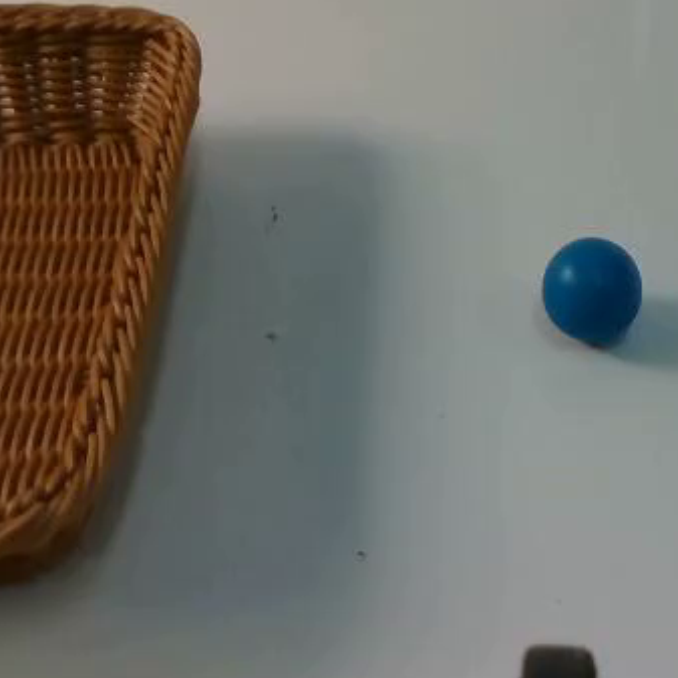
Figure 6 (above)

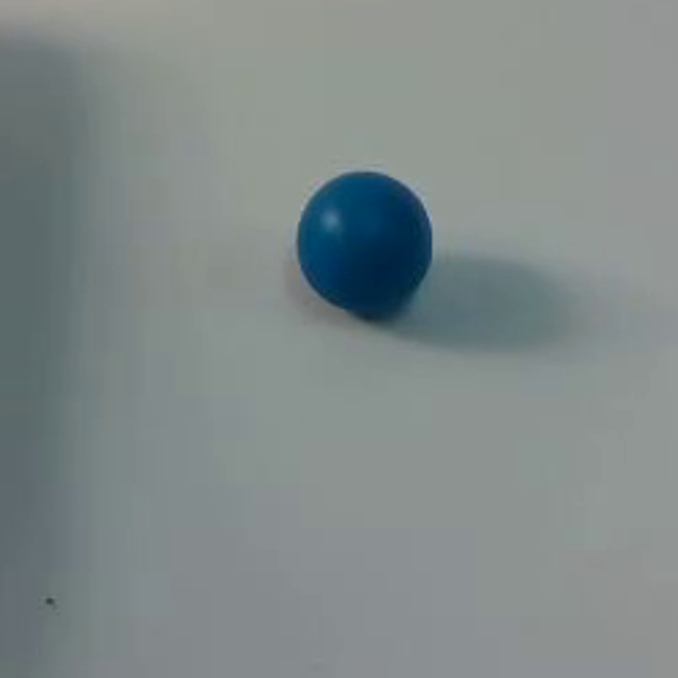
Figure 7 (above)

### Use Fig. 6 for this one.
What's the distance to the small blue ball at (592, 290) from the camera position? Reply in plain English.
Looks like 50.3 centimeters.

